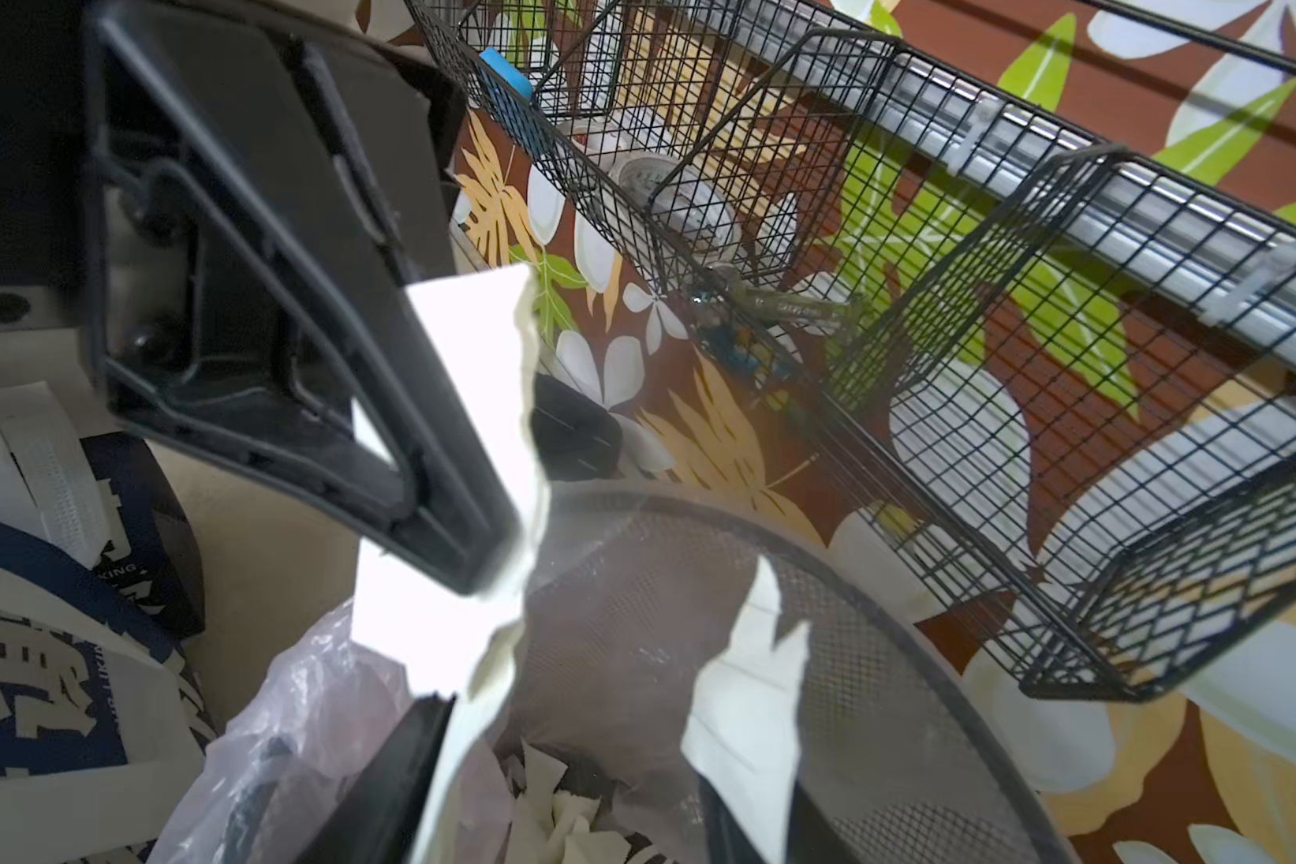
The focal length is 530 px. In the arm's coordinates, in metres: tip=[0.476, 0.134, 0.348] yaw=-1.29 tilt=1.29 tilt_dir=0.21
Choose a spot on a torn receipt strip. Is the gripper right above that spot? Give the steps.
Torn receipt strip: at (503, 392)
Going straight down, the gripper lands at: (479, 860)
Gap right in the picture ≈ -0.024 m (measured in the arm's xy plane; from this camera angle, the point appears right of the landing spot)
Gap up in the picture ≈ 0.015 m
Picture right, in the arm's axes = (cos(yaw), sin(yaw)) = (cos(-1.29), sin(-1.29)) = (0.277, -0.961)
Picture up, in the arm's axes = (-sin(yaw), cos(yaw)) = (0.961, 0.277)
Move = gap right × picture right + gap up × picture up = -0.024 × (0.277, -0.961) + 0.015 × (0.961, 0.277) = (0.008, 0.027) m
Target = tip + move = (0.476, 0.134) + (0.008, 0.027) = (0.484, 0.161) m
Length of the move = √(0.008² + 0.027²) = 0.028 m
Lined up (within 0.02 m)? 0.028 ≥ 0.02, so no
